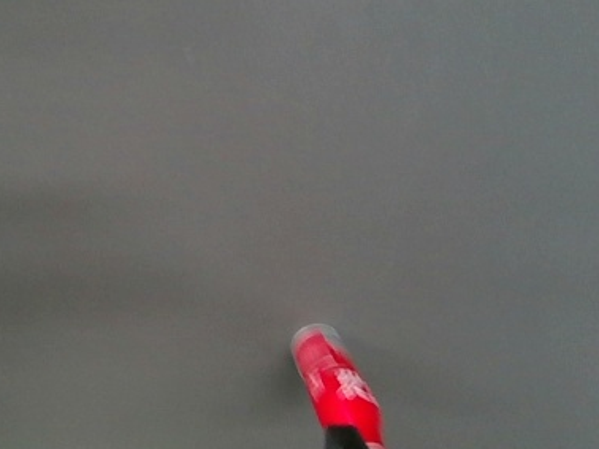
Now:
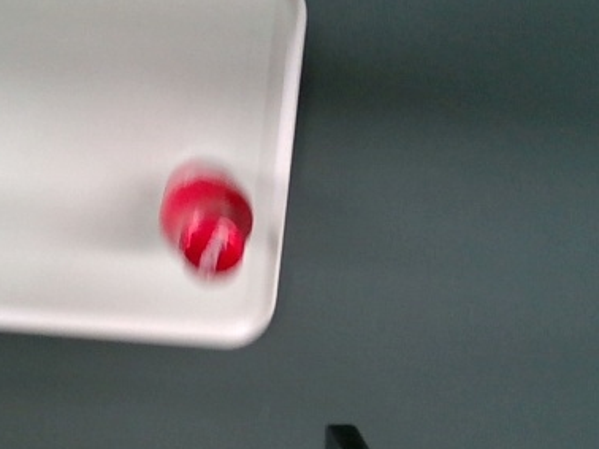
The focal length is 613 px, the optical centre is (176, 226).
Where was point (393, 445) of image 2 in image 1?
[313, 67]
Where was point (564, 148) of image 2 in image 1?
out of view
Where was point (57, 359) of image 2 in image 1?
[1, 1]
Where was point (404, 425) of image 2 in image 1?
[321, 47]
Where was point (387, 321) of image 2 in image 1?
out of view
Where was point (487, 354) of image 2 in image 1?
out of view
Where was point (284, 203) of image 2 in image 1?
out of view
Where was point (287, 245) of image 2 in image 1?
out of view
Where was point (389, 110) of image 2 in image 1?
out of view
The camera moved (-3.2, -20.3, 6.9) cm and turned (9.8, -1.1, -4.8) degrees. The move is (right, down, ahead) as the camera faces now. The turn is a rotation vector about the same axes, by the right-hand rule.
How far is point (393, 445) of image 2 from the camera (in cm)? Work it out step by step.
Same point in image 1: (313, 67)
Lens distortion: small
Without the rotation = (313, 67) rotated by (-9.8, 1.1, 4.8) degrees = (330, 187)
Parallax in y = 187 - 445 = -258 px
Pixels from centre = 187 - 226 = -39 px
Depth = (focal length * move down - pixels from centre * move ahead) / parallax = (613 * (-20.3) - (-39) * 6.9) / (-258) = (-12443.9 - (-269.1)) / (-258) = -12174.8 / (-258) = 47.2 cm
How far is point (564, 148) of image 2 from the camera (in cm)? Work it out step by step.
Same point in image 1: out of view, so can't triangulate
Estimated depth: about 43.0 cm
